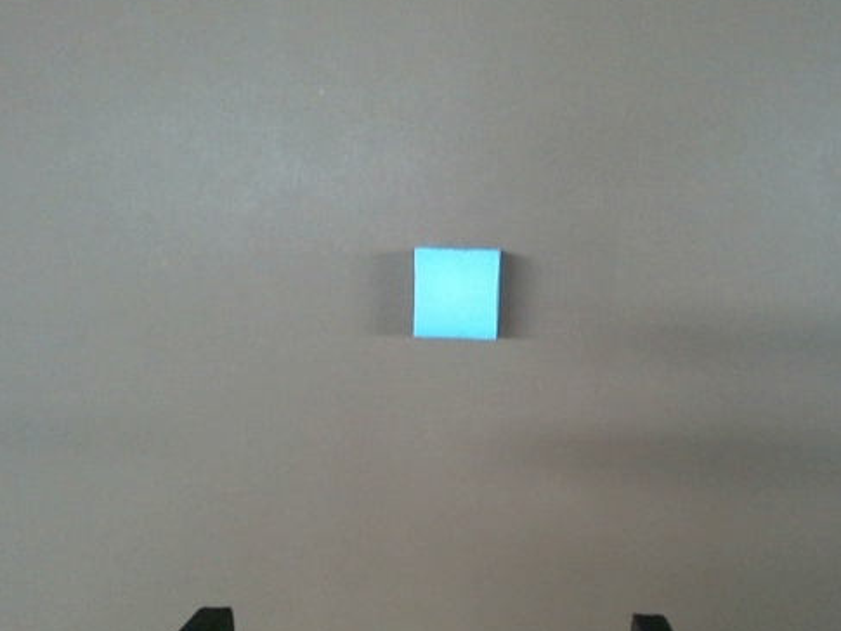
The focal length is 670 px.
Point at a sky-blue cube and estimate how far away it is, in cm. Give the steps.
Pixel: (456, 278)
Edge pixels: (456, 336), (458, 248)
Apparent span = sqrt((458 - 456)^2 + (336 - 248)^2) = 88 px
Physical span ≈ 6.0 cm
Distance from the camera = focal length * physical span / apparent span = 670 * 6.0 / 88 = 45.7 cm
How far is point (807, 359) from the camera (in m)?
0.516
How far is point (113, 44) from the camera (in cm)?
49.0
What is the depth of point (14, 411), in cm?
55.4
